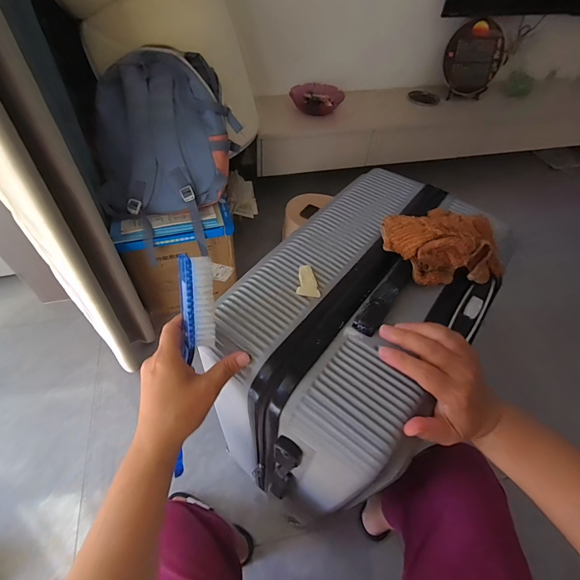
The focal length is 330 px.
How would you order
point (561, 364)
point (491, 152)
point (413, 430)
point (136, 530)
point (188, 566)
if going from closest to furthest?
1. point (136, 530)
2. point (413, 430)
3. point (188, 566)
4. point (561, 364)
5. point (491, 152)

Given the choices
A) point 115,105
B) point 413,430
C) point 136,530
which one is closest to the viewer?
point 136,530

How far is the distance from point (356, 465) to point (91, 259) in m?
0.73

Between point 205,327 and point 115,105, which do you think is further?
point 115,105

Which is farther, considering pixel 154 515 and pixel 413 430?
pixel 413 430

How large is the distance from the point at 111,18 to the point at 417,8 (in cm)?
114.5

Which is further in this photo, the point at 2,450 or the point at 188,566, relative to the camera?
the point at 2,450

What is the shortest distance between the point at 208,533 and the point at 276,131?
1.39m

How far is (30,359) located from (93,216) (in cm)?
87.0

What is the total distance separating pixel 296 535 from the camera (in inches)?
35.07

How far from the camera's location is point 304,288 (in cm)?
40.8

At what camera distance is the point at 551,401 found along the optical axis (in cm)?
145.9

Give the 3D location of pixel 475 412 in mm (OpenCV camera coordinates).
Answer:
(175, 117, 330)

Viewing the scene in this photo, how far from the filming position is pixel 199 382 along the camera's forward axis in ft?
1.01

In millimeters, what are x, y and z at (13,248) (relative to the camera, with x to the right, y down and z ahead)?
(-868, -129, 986)

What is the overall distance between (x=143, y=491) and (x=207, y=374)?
0.341 feet

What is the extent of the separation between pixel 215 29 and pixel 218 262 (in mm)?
750

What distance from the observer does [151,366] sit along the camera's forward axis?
0.996 ft

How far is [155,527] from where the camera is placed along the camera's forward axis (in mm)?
275

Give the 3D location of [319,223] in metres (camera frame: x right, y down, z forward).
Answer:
(0.040, -0.098, 0.492)

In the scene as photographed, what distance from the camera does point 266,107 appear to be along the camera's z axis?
53.71 inches

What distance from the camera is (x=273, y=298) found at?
0.40 m

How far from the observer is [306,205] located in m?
1.27
